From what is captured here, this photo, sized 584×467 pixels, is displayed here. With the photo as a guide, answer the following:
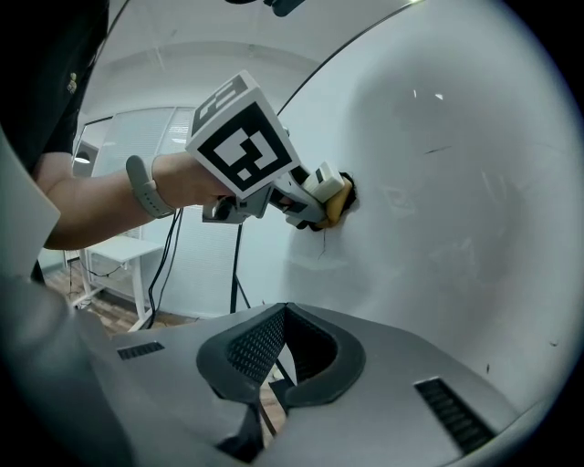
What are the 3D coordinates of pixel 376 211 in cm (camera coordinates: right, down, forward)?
(9.6, -2.5, 14.1)

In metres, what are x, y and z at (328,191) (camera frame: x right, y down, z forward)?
(0.053, -0.062, 0.195)

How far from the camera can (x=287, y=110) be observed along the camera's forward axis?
0.460 meters

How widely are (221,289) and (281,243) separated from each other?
4.216 feet

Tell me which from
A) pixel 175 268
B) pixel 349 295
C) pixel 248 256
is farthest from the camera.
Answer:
pixel 175 268

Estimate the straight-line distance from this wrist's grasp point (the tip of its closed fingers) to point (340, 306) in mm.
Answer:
102

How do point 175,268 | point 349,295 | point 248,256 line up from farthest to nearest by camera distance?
point 175,268 → point 248,256 → point 349,295

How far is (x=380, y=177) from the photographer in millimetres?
139

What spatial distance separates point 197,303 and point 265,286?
134.1 cm

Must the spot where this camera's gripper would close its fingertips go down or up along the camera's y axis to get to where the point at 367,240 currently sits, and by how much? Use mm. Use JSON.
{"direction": "up", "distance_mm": 44}

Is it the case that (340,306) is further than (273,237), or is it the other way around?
(273,237)

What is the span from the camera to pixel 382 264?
127 mm

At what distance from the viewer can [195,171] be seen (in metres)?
0.119

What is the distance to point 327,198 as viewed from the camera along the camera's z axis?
0.670ft

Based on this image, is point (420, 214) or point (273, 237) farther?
point (273, 237)

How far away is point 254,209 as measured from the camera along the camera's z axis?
0.534 ft

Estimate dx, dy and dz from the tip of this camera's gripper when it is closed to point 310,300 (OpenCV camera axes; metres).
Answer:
(0.039, 0.062, 0.112)

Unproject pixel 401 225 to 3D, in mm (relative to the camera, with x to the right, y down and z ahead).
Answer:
(108, -7, 114)

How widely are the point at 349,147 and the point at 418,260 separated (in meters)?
0.180

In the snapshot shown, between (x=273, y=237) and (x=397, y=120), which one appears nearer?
(x=397, y=120)

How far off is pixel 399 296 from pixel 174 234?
1.636 metres

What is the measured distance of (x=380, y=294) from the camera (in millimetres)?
122

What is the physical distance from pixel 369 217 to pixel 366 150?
0.307 ft

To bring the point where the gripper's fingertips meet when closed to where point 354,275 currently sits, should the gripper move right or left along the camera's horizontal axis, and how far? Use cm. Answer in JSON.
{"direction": "right", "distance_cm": 8.3}

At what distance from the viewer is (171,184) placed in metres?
0.124

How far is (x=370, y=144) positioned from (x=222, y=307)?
169.2cm

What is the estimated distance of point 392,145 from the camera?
0.403 ft
